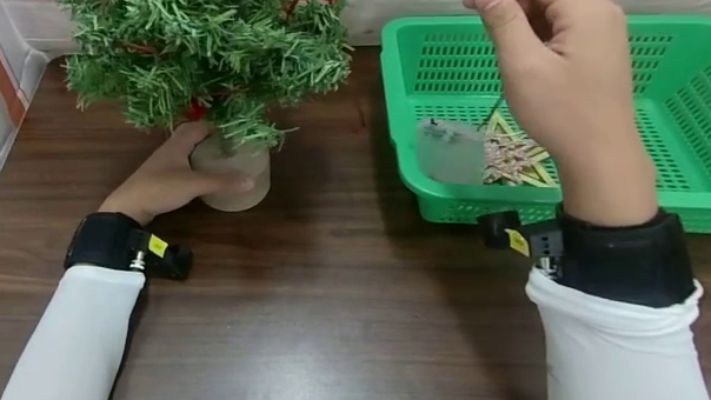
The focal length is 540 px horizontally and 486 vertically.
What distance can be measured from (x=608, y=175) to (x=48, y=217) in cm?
48.0

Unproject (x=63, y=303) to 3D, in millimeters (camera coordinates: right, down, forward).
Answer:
(-225, 92, 397)

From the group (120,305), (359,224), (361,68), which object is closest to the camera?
(120,305)

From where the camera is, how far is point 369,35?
685mm

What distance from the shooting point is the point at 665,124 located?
669 millimetres

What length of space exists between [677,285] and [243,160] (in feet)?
1.118

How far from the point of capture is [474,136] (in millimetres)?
460

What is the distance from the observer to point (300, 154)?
0.607m

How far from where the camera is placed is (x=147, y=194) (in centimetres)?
47.9

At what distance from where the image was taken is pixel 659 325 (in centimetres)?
34.6

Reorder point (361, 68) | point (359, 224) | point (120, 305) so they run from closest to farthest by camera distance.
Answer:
point (120, 305), point (359, 224), point (361, 68)

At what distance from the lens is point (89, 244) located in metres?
0.437

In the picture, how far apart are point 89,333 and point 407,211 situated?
0.325 m

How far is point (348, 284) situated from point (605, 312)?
0.223 meters

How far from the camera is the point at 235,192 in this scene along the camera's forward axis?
0.507 meters

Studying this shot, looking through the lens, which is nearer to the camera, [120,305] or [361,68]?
[120,305]

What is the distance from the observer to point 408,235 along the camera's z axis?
0.554m

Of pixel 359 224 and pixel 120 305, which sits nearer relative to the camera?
pixel 120 305

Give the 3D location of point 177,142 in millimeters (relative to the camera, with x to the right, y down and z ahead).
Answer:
(-176, -63, 524)

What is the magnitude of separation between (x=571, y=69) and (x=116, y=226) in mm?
364

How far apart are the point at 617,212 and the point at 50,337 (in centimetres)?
38.1

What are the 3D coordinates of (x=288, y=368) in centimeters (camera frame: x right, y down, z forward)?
(-5.5, 15.3, 46.3)
